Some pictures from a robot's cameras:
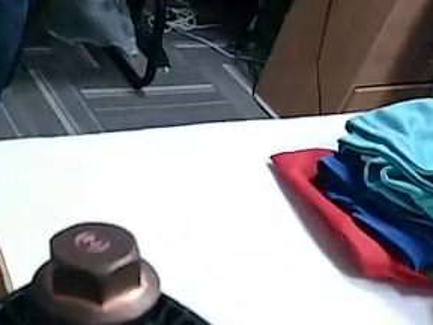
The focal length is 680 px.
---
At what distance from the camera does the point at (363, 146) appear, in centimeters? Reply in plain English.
56 cm, roughly.
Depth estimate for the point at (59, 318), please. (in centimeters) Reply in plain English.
About 11 cm from the camera.
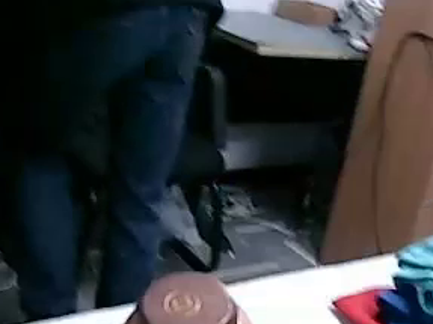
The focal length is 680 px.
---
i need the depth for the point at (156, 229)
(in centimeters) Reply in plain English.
Approximately 144 cm.
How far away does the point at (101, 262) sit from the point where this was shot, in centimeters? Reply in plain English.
I'd say 148 cm.
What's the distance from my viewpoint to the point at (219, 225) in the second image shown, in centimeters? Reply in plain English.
211 cm.
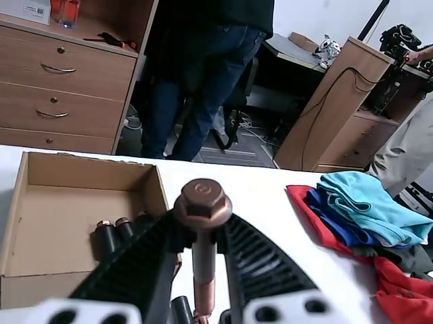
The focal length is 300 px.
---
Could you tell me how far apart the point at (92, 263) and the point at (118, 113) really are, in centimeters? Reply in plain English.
approx 100 cm
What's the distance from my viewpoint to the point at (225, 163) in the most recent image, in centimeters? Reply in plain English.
Estimated at 204 cm.
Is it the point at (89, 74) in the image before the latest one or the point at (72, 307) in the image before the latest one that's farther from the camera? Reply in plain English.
Looks like the point at (72, 307) in the image before the latest one.
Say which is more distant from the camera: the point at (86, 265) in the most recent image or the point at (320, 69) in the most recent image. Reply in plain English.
The point at (320, 69) in the most recent image, it's more distant.
